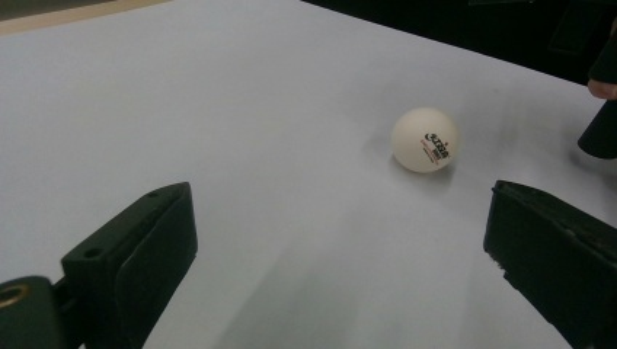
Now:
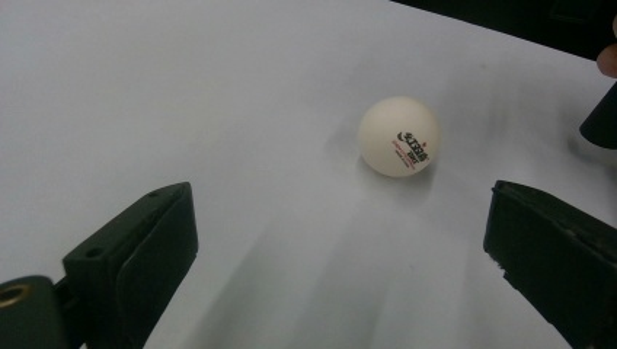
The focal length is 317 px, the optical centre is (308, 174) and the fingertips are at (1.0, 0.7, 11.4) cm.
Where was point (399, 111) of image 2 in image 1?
[425, 117]
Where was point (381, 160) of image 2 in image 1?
[410, 157]
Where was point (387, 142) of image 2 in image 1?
[416, 141]
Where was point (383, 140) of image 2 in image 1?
[413, 140]
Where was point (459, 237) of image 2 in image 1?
[472, 229]
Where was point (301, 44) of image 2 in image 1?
[340, 67]
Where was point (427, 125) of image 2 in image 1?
[448, 130]
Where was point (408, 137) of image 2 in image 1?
[433, 137]
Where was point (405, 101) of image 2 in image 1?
[430, 110]
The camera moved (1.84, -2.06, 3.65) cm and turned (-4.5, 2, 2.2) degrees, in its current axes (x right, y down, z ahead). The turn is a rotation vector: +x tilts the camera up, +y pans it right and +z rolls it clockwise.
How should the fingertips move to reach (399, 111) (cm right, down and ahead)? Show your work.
In image 1: (425, 117)
Lens distortion: small
Without the rotation = (425, 117) rotated by (4.5, -2, -2.2) degrees = (412, 87)
Parallax in y = 87 - 111 = -24 px
Pixels from centre = 87 - 174 = -87 px
Depth = (focal length · move down - pixels from centre · move ahead) / parallax = (317 · (-2.06) - (-87) · 3.65) / (-24) = (-653.02 - (-317.55)) / (-24) = -335.47 / (-24) = 14.0 cm
Right of the camera = (x - centre x) · depth / focal length = (399 - 308) · 14.0 / 317 = 4.0 cm
Down from the camera = (y - centre y) · depth / focal length = (111 - 174) · 14.0 / 317 = -2.8 cm
From the fingertips = (right, down, depth) - fingertips = (4.0, -2.8, 14.0) - (1.0, 0.7, 11.4) = (3.0, -3.5, 2.6) cm
Would closing now pinch that exact spot? no
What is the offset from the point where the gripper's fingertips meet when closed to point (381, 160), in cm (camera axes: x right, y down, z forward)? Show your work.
In image 1: (410, 157)
Lens distortion: small
Without the rotation = (410, 157) rotated by (4.5, -2, -2.2) degrees = (397, 128)
Parallax in y = 128 - 160 = -32 px
Pixels from centre = 128 - 174 = -46 px
Depth = (focal length · move down - pixels from centre · move ahead) / parallax = (317 · (-2.06) - (-46) · 3.65) / (-32) = (-653.02 - (-167.9)) / (-32) = -485.12 / (-32) = 15.2 cm
Right of the camera = (x - centre x) · depth / focal length = (381 - 308) · 15.2 / 317 = 3.5 cm
Down from the camera = (y - centre y) · depth / focal length = (160 - 174) · 15.2 / 317 = -0.7 cm
From the fingertips = (right, down, depth) - fingertips = (3.5, -0.7, 15.2) - (1.0, 0.7, 11.4) = (2.5, -1.4, 3.8) cm
Would closing now pinch that exact spot? no
